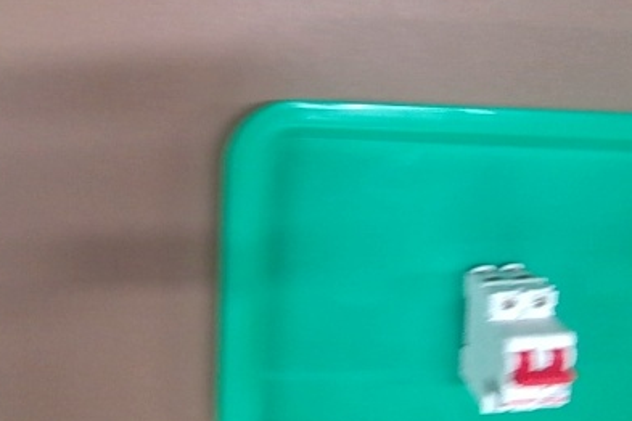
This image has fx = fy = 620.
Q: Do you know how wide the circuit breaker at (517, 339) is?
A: roughly 2.6 in
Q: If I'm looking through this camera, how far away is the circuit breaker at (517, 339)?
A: roughly 12.9 in
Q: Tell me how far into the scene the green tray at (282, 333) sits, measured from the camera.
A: roughly 15.7 in
